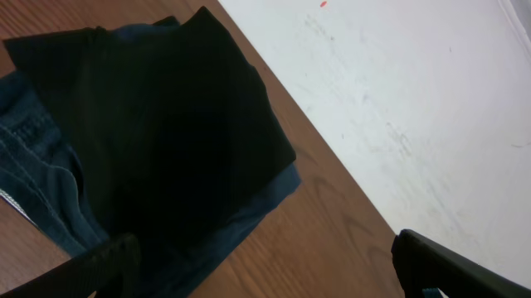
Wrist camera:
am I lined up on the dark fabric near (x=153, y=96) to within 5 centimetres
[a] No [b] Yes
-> a
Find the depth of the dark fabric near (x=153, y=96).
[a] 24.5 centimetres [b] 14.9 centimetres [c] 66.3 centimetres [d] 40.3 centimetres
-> a
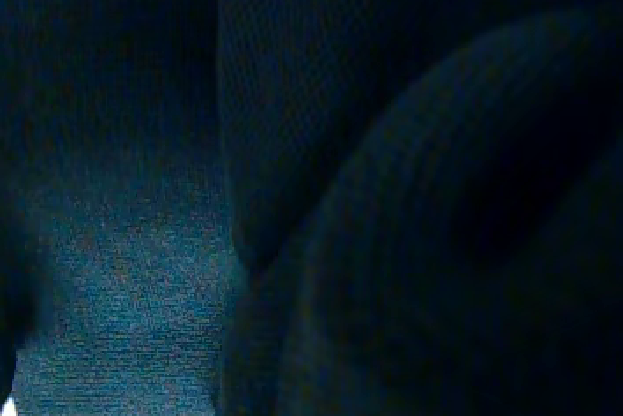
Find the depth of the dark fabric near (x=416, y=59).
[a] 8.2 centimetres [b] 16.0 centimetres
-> a
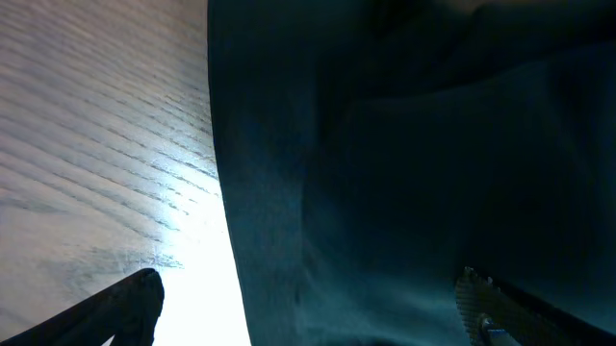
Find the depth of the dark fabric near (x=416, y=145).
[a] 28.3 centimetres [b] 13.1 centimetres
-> b
